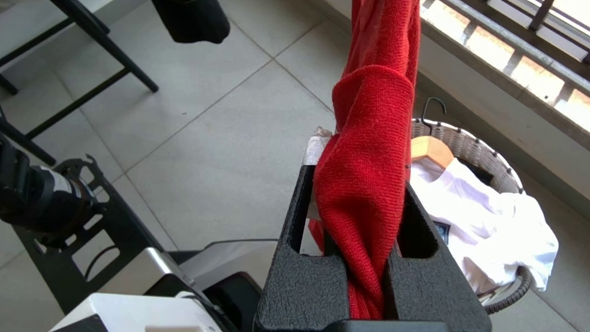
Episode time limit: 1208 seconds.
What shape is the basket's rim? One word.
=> Round
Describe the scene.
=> A black gripper holds a piece of red fabric above a light grey tiled floor. To the right, a wicker basket holds white clothing and a hanger, next to a ledge with railings. Black and white equipment and thin black metal legs are visible on the left.
Which of the two, point (266, 15) or point (577, 37), is further from the camera?
=> point (266, 15)
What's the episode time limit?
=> 1208 seconds
The white shirt located at (487, 219) is how far from the camera in cm? Just the number.
=> 58.6
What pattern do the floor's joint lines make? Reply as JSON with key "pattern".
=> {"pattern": "grid"}
